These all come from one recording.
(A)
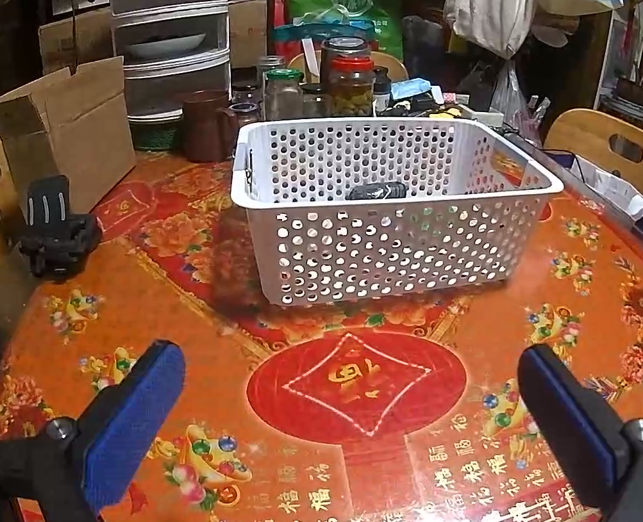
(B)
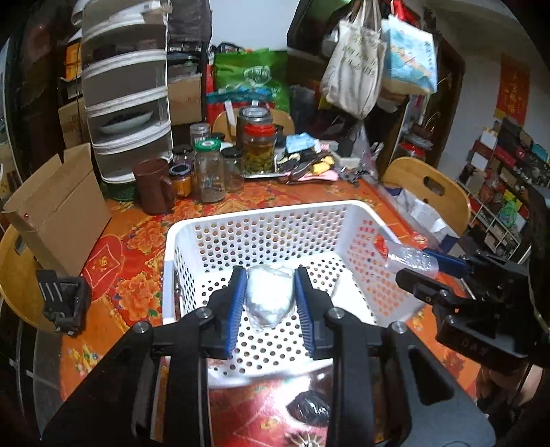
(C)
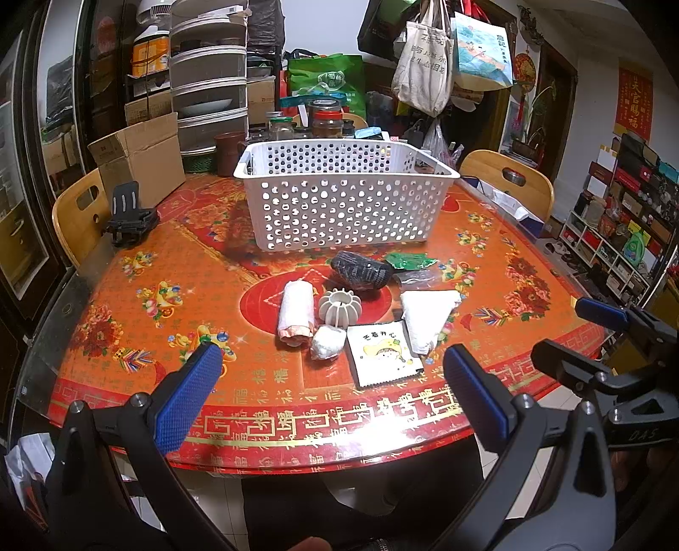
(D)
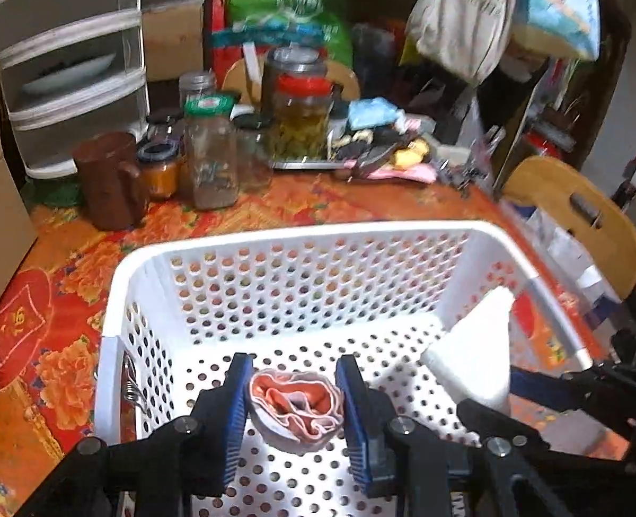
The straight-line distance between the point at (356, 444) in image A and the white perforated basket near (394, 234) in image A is 167 mm.
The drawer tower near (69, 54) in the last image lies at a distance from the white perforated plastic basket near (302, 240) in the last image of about 420 mm.
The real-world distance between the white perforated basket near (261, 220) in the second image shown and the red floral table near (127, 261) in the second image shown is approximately 283 mm.
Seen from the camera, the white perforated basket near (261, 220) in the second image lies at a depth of 305 mm.
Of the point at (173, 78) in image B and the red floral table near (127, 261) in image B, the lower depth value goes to the red floral table near (127, 261) in image B.
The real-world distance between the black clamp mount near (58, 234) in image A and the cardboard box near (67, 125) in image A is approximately 157 mm.
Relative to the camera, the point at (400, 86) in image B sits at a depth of 594 mm.
